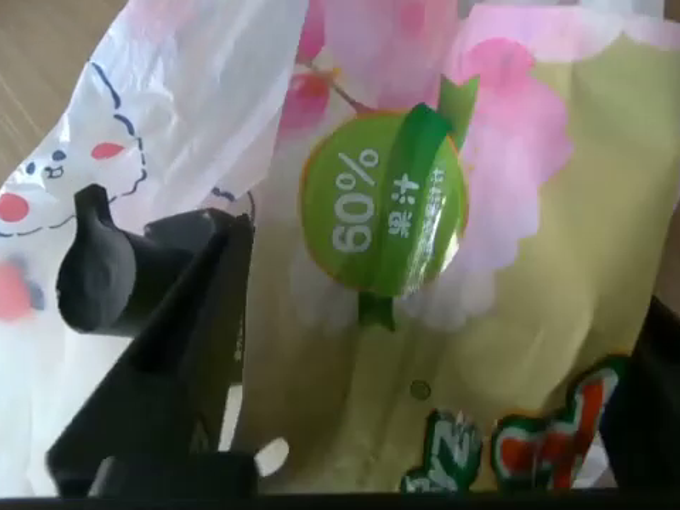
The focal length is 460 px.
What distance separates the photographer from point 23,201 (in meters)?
0.17

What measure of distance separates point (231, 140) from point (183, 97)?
0.088 feet

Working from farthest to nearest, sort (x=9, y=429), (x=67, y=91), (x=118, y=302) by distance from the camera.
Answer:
1. (x=67, y=91)
2. (x=9, y=429)
3. (x=118, y=302)

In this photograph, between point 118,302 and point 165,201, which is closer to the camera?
point 118,302

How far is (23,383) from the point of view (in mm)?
197

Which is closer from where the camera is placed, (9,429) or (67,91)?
(9,429)

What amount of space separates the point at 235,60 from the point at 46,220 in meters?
0.09

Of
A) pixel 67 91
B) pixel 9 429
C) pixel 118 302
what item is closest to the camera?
pixel 118 302

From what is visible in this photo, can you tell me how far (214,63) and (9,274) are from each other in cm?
12.0

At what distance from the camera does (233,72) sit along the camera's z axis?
0.16 m

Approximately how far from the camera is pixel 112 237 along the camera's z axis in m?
0.14

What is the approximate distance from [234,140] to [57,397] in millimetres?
138

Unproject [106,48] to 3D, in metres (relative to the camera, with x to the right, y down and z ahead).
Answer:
(-0.076, -0.068, 0.152)

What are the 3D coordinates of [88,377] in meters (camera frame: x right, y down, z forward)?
(-0.116, 0.056, 0.215)

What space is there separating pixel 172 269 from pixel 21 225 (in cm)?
7.3

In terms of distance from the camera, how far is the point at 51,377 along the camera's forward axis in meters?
0.21

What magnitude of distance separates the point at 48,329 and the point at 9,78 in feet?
0.97

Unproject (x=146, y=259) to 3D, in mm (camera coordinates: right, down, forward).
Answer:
(-59, 1, 143)

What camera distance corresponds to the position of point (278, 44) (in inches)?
6.39

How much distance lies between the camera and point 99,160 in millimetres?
170

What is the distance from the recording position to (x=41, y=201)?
0.17 meters

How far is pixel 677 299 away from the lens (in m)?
0.19
